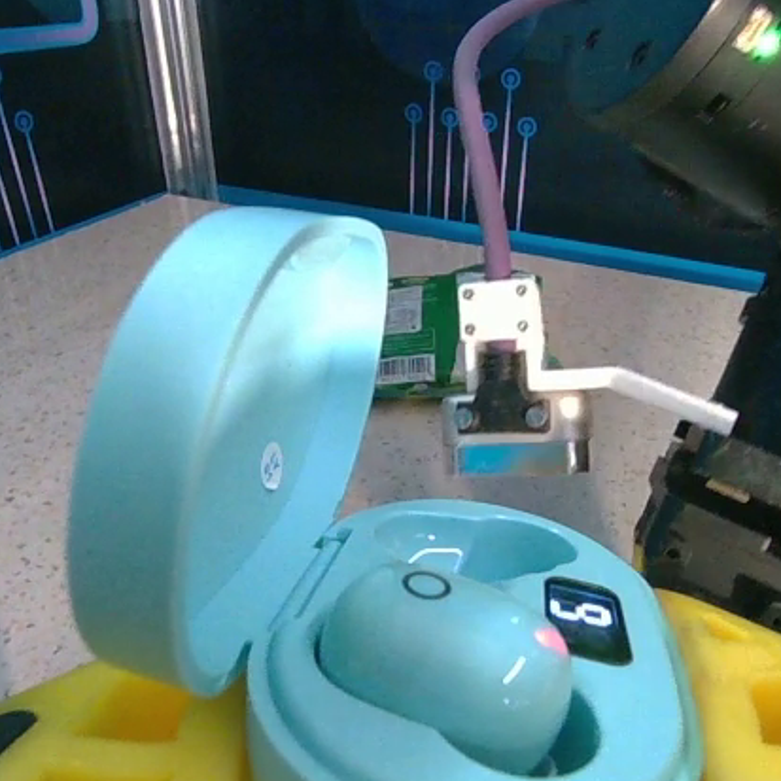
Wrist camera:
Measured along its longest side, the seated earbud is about 2 cm.
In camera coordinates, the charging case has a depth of 9 cm.
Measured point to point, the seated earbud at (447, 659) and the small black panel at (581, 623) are 2 cm apart.
